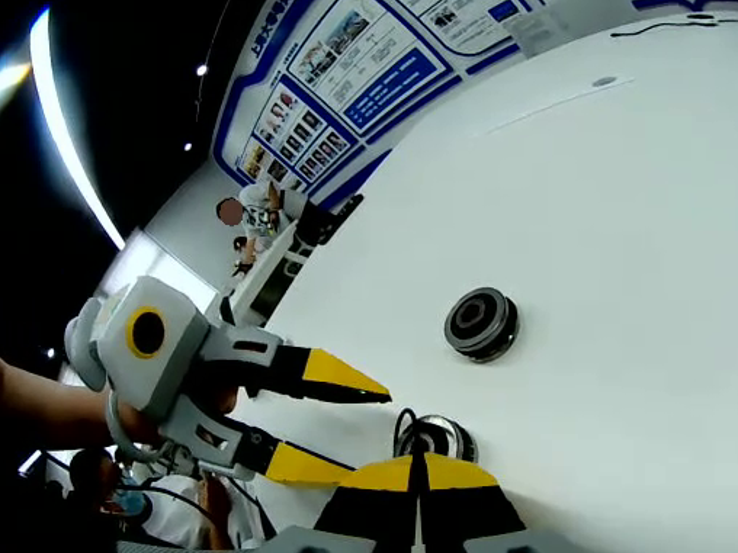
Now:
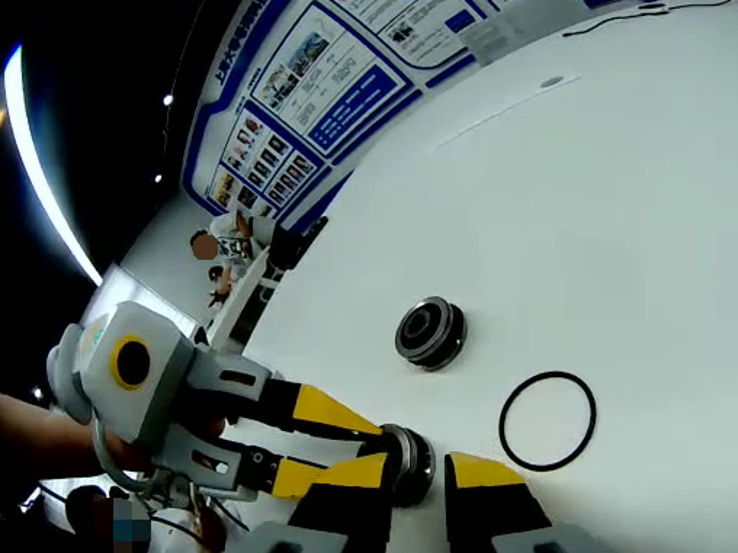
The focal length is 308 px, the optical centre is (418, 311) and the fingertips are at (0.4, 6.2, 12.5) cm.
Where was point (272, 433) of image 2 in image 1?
[278, 409]
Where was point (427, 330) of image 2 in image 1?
[482, 321]
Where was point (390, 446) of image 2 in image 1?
[429, 437]
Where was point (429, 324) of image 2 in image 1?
[483, 315]
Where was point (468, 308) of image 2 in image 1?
[519, 301]
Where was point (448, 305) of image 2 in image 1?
[503, 298]
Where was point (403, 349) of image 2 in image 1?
[453, 338]
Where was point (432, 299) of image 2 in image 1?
[486, 290]
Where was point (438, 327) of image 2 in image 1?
[493, 319]
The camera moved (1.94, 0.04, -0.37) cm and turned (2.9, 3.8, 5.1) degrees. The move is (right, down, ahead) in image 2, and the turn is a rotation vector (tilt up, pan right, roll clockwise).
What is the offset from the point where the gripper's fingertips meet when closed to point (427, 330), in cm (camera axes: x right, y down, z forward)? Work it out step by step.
Match in image 1: (482, 321)
Lens distortion: small
With the camera's turn undone = (482, 321) rotated by (-2.9, -3.8, -5.1) degrees = (462, 332)
Shift in x = 462 - 427 = 35 px
Pixels from centre = 462 - 418 = 44 px
Depth = (focal length * move right - pixels from centre * move ahead) / shift = (308 * 1.94 - 44 * (-0.37)) / 35 = (597.52 - (-16.28)) / 35 = 613.8 / 35 = 17.5 cm
Right of the camera = (x - centre x) * depth / focal length = (427 - 418) * 17.5 / 308 = 0.5 cm
Down from the camera = (y - centre y) * depth / focal length = (330 - 311) * 17.5 / 308 = 1.1 cm
Offset = (right, down, depth) - fingertips = (0.5, 1.1, 17.5) - (0.4, 6.2, 12.5) = (0.1, -5.1, 5.0) cm
Would the fingertips close on that exact spot? no
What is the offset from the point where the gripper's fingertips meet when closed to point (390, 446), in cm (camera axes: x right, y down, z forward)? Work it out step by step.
Match in image 1: (429, 437)
Lens distortion: too large to triangulate
Depth ≈ 13.9 cm
Right of the camera ≈ -1.4 cm
Down from the camera ≈ 6.5 cm
Offset = (right, down, depth) - fingertips = (-1.4, 6.5, 13.9) - (0.4, 6.2, 12.5) = (-1.8, 0.3, 1.4) cm
Would the fingertips close on that exact spot? maybe
